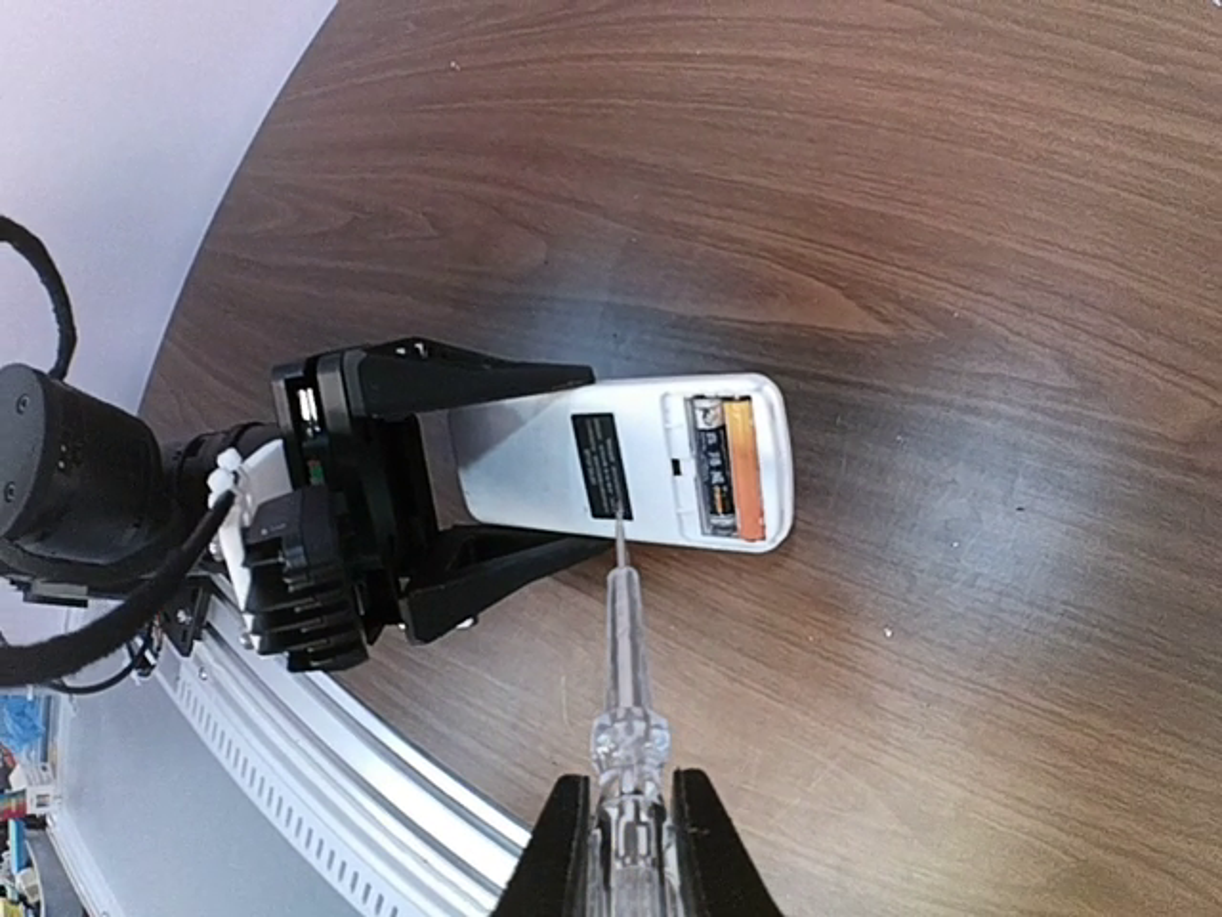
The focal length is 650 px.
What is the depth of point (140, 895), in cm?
41.3
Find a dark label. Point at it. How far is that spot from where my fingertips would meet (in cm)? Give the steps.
Where the fingertips would meet: at (630, 801), depth: about 9.2 cm
Dark label: at (596, 434), depth: about 21.0 cm
Forward = object depth - fingertip depth = 21.0 - 9.2 = 11.8 cm
Right of the fingertips: about -0.9 cm
Down from the fingertips: about -6.1 cm
Total distance = sqrt(forward^2 + right^2 + down^2) = sqrt(11.8^2 + (-0.9)^2 + (-6.1)^2) = 13.3 cm
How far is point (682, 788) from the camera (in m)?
0.08
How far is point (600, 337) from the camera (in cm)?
30.8
